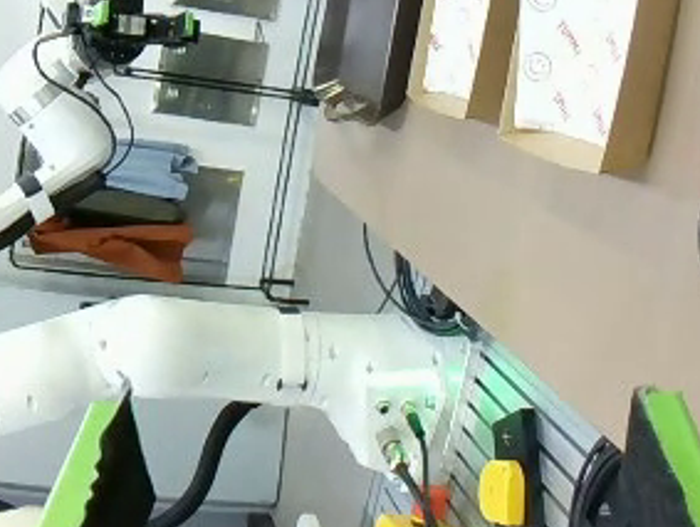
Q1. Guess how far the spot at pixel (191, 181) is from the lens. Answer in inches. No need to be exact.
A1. 172 in

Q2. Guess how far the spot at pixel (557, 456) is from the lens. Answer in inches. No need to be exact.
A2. 31 in

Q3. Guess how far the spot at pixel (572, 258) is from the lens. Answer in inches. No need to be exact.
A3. 21 in

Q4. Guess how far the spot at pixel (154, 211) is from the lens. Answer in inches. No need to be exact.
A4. 167 in

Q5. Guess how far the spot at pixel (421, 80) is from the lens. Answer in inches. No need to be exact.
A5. 30 in

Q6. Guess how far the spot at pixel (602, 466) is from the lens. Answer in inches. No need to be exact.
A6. 27 in

